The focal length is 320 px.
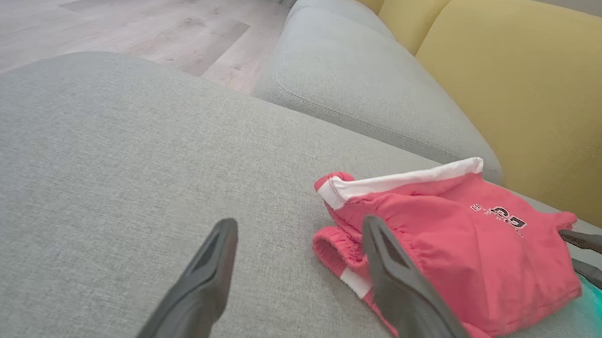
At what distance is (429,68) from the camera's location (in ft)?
4.418

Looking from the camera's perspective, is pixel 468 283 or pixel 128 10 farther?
pixel 128 10

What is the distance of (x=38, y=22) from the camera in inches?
48.06

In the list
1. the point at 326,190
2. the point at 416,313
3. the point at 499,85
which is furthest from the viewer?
the point at 499,85

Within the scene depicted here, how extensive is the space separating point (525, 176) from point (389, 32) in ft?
4.804

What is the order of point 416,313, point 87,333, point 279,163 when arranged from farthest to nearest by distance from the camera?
point 279,163 > point 87,333 > point 416,313

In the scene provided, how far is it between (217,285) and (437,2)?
1.804 meters

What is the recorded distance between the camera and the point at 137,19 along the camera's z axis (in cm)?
161.6

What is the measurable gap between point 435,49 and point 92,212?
4.766 ft

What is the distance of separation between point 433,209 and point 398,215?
0.026 meters

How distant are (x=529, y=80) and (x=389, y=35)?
1025 mm

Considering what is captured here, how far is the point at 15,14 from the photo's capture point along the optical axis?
1205 mm

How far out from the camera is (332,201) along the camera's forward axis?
225 millimetres

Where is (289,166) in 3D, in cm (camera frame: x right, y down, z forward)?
(-1.1, -0.2, 30.0)

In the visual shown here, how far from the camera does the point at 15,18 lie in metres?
1.180

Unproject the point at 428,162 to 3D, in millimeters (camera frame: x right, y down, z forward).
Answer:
(178, -9, 446)

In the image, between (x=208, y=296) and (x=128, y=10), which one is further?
(x=128, y=10)

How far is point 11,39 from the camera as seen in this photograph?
1051mm

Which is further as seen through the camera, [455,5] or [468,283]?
[455,5]

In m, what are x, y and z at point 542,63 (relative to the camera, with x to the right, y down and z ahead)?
(0.567, -0.247, 0.755)

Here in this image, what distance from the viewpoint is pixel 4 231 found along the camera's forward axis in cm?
16.5

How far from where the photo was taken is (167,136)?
0.279 m

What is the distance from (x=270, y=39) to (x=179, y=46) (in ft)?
2.671
